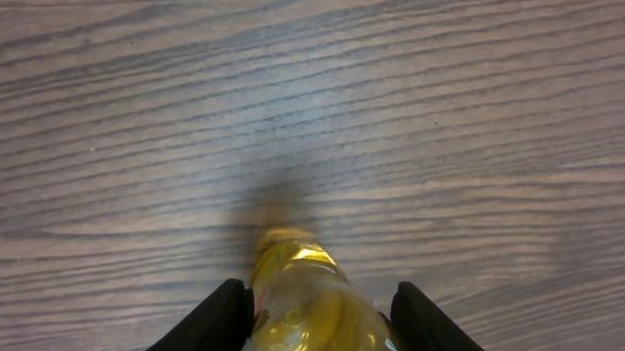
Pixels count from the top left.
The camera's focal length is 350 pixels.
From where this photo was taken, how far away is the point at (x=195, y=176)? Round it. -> 0.20 m
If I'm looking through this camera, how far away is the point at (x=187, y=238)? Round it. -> 0.20 m
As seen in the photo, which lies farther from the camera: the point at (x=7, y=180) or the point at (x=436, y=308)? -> the point at (x=7, y=180)
